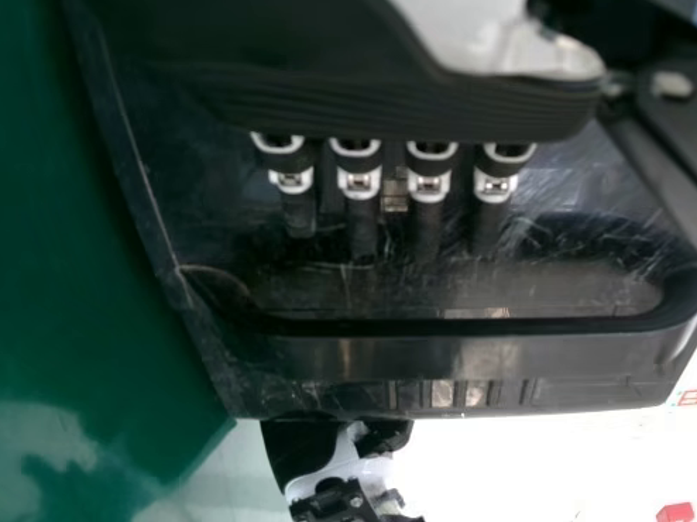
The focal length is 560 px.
<question>Could you check which is nearer to the camera, the point at (625,478) or the point at (652,289)?</question>
<answer>The point at (652,289)</answer>
<question>Distance from camera: which is greater, the point at (333,463) or the point at (268,278)?</question>
<answer>The point at (333,463)</answer>
<question>The point at (652,289) from the point at (625,478), distance?</question>
<answer>0.989m</answer>
<question>Which is at a greater distance from the camera, the point at (552,212) or the point at (170,318)?</question>
<answer>The point at (170,318)</answer>
